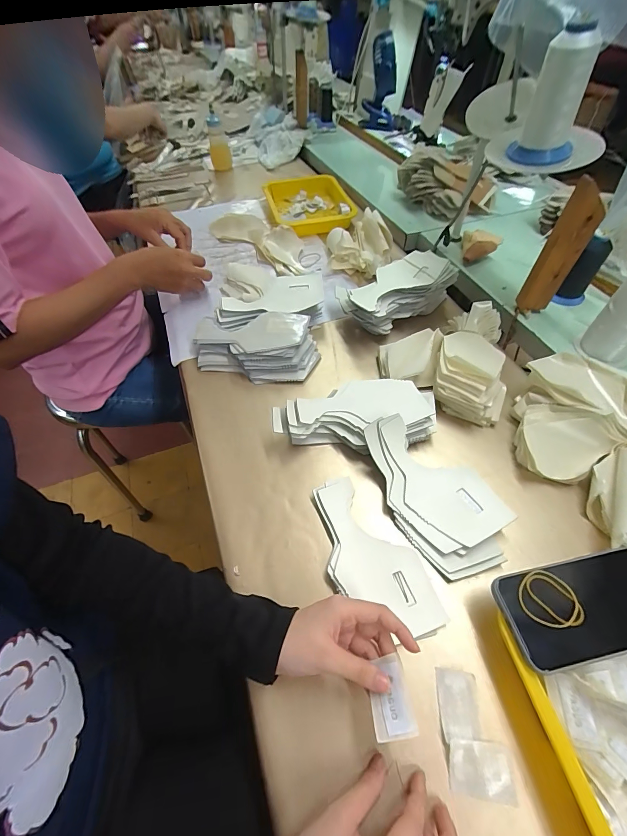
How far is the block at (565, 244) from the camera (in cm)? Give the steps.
Edges: (595, 182), (525, 314)
Physical span: about 22.2 cm
Apparent span = sqrt((595 - 525)^2 + (314 - 182)^2) = 149 px
Focal length: about 350 px
Distance = focal length * physical span / apparent span = 350 * 22.2 / 149 = 52.1 cm
